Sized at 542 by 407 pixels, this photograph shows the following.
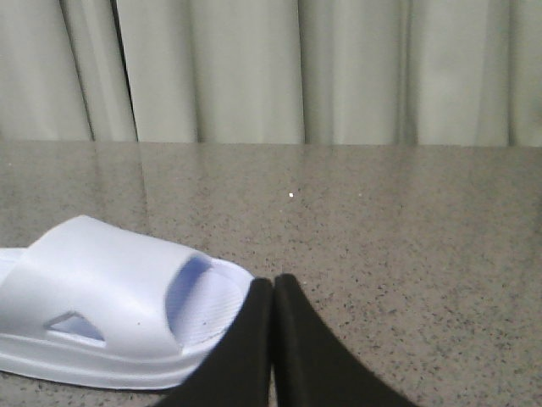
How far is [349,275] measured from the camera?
0.301 meters

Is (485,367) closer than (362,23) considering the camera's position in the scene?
Yes

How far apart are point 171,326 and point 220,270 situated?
0.216ft

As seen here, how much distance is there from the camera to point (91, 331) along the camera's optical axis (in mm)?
208

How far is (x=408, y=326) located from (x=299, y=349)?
0.194 meters

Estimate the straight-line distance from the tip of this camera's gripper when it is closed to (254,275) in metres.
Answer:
0.188

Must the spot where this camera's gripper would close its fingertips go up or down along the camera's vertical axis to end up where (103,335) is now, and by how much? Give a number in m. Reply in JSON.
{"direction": "down", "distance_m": 0.036}

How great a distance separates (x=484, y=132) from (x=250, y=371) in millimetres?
633

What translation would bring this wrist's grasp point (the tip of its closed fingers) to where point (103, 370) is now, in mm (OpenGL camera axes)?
(-85, -55, -89)

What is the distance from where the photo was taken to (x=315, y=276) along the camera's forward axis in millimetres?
300

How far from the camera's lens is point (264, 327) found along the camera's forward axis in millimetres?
86

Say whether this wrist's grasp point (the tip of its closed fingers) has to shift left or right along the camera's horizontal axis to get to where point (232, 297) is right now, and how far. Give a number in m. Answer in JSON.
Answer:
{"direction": "left", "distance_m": 0.025}

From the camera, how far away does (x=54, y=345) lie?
208 millimetres

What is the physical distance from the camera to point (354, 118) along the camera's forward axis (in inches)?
24.45

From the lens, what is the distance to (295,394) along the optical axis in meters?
0.064

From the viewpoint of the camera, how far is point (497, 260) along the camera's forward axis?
1.038 ft

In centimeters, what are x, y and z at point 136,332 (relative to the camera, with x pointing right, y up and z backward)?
(-6.6, -6.6, -20.0)

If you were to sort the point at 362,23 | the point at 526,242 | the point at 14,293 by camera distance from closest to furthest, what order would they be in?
the point at 14,293, the point at 526,242, the point at 362,23

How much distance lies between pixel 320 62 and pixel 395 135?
15.7 centimetres

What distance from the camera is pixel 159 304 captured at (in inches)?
8.23

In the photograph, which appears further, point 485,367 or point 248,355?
point 485,367

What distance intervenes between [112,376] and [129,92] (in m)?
0.525

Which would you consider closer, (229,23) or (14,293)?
(14,293)

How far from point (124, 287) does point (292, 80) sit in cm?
46.1

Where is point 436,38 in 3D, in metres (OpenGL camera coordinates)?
(0.223, 0.215, -0.575)

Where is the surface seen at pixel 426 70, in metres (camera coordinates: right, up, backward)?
(0.217, 0.176, -0.595)

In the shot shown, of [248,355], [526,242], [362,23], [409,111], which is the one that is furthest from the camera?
[409,111]
